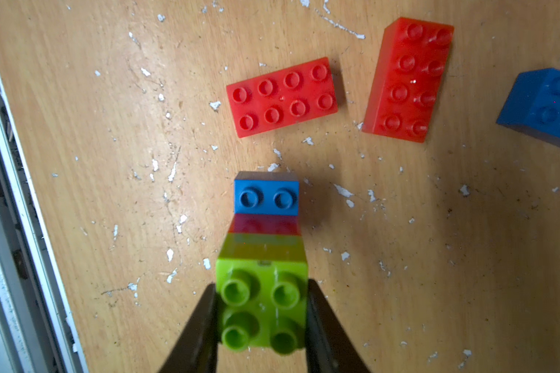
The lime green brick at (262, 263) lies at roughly 0.080 metres from the camera.
